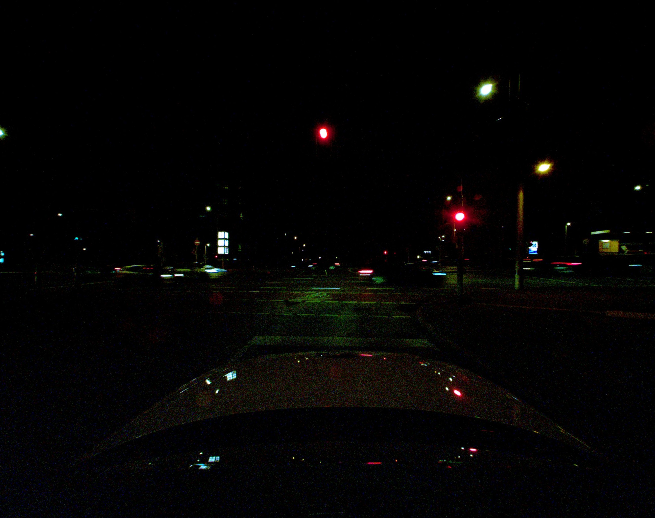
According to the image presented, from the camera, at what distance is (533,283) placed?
14.2m

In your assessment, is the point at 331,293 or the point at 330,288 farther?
the point at 330,288

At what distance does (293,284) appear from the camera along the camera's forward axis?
15.7m

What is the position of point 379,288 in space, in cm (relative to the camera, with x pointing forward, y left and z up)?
(1342, -257, -165)

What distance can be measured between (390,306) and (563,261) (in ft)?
56.3

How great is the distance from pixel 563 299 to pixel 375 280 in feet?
27.2

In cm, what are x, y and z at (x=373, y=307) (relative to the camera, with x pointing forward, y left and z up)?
(798, -134, -161)

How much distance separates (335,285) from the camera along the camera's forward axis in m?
14.7

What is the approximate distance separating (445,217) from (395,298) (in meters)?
46.4

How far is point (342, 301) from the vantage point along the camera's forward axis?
29.8 ft

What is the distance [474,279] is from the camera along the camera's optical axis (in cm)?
1705

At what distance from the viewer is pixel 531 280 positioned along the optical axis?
1544 cm

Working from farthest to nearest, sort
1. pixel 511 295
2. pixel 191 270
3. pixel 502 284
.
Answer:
pixel 191 270 > pixel 502 284 > pixel 511 295

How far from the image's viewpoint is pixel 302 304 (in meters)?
8.61

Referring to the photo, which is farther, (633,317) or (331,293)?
(331,293)

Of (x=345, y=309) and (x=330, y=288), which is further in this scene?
(x=330, y=288)

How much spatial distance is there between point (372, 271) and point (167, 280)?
14.2 meters

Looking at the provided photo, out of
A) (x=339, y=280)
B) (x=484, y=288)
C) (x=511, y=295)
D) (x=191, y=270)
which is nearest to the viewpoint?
(x=511, y=295)

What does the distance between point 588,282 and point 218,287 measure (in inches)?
830

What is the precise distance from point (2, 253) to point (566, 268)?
98.4m

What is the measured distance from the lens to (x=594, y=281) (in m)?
14.2

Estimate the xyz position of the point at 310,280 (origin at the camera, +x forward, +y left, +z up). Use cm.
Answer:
(1807, 156, -170)

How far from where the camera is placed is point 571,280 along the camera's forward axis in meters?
15.2
